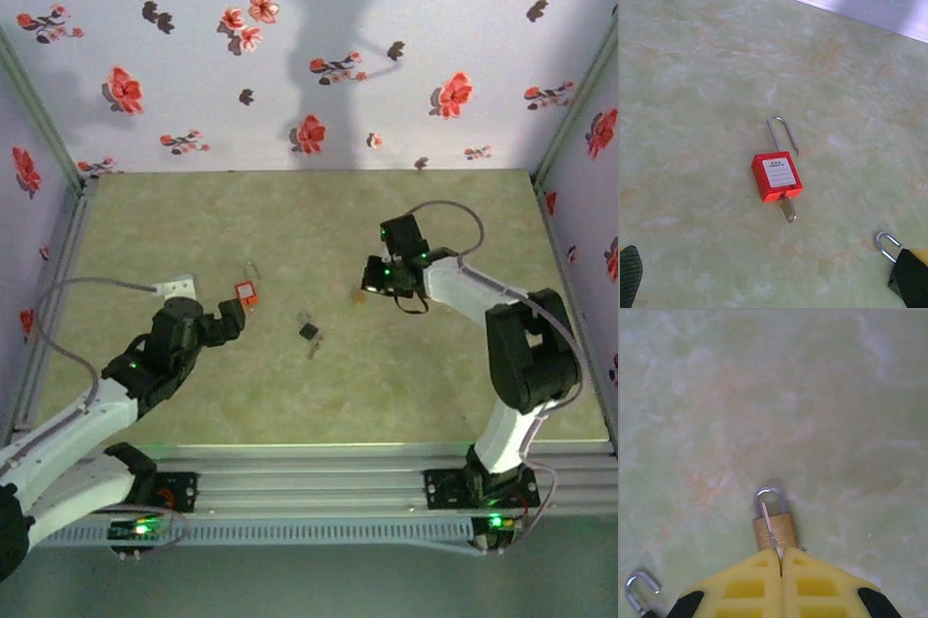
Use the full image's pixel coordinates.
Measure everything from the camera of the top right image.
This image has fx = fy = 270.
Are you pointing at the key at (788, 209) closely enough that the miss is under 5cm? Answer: No.
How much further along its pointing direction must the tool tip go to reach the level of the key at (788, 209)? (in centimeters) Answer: ~13.5cm.
